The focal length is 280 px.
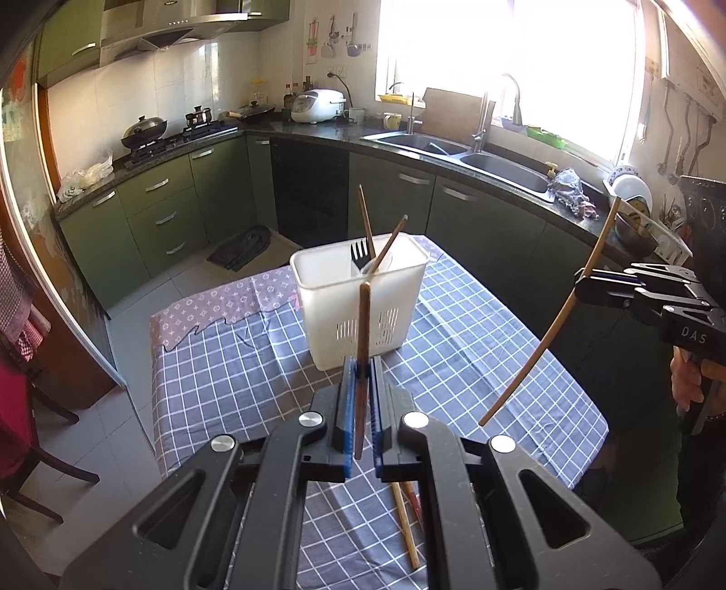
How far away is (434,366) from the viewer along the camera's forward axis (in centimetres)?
37.9

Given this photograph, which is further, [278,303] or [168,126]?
[168,126]

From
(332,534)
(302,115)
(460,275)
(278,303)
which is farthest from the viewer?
(302,115)

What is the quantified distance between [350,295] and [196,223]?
5.504ft

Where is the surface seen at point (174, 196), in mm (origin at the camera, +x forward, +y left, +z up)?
(1291, 1085, 590)

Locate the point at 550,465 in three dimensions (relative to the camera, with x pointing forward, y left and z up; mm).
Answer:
(256, -252, -224)

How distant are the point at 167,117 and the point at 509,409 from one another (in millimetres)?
2334

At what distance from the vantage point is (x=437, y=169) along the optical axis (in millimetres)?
846

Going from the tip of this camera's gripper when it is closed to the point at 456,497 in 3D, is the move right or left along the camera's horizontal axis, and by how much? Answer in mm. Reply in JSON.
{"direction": "right", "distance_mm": 22}

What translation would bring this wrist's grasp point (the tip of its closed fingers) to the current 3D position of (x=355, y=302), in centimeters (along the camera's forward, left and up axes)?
(16.1, 0.5, 2.9)

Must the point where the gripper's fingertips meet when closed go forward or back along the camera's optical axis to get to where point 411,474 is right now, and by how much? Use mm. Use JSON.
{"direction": "back", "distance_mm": 63}

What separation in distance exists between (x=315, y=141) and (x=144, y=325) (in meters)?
1.371

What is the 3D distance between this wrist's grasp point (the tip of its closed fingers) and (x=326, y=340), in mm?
195

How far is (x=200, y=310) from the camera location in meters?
0.436

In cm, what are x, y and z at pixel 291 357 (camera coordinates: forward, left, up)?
(38.2, 9.7, -8.5)

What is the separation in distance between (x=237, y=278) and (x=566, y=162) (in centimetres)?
189.5

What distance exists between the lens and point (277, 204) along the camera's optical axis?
1605 millimetres

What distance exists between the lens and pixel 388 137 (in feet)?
3.699

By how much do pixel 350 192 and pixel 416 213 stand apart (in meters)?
0.343

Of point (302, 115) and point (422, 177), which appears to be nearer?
point (422, 177)

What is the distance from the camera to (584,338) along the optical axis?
2.455ft

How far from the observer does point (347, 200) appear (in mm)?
1217

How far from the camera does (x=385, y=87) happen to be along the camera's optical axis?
1.321 metres

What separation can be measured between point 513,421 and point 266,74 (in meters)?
2.499

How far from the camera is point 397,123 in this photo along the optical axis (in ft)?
4.132

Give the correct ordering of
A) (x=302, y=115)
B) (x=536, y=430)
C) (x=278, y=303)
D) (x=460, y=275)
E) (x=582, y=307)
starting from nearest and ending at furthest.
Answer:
1. (x=536, y=430)
2. (x=278, y=303)
3. (x=460, y=275)
4. (x=582, y=307)
5. (x=302, y=115)

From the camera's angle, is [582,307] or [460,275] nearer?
[460,275]
